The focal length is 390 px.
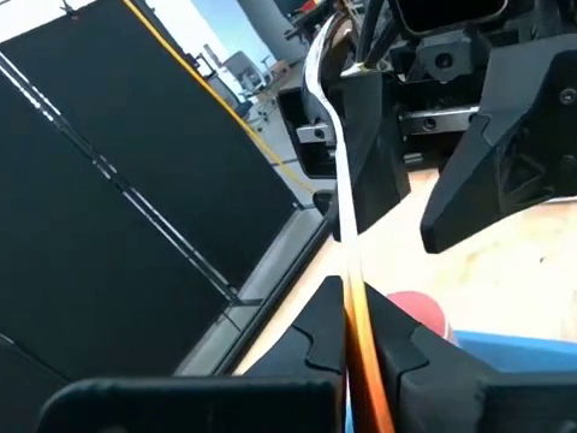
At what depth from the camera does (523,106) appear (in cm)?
12.7

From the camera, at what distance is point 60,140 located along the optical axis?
190.3cm

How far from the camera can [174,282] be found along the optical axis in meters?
2.186

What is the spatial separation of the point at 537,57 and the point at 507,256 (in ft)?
1.068

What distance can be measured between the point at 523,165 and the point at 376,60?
8.2cm

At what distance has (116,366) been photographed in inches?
76.78

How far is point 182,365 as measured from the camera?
2140 millimetres

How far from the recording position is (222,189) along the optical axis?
2.430 meters

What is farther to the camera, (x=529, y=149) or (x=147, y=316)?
(x=147, y=316)

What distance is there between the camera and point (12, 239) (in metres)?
1.755

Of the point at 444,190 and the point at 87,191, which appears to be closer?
the point at 444,190

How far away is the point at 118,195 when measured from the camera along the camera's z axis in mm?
2045

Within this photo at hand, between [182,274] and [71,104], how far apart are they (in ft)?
3.402

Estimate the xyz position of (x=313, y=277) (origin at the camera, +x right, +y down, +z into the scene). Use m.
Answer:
(0.038, 0.094, 0.600)

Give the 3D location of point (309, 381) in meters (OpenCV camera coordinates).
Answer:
(0.002, 0.015, 0.035)

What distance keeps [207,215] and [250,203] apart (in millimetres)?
325

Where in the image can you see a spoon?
(349, 220)

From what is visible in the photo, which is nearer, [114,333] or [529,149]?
[529,149]
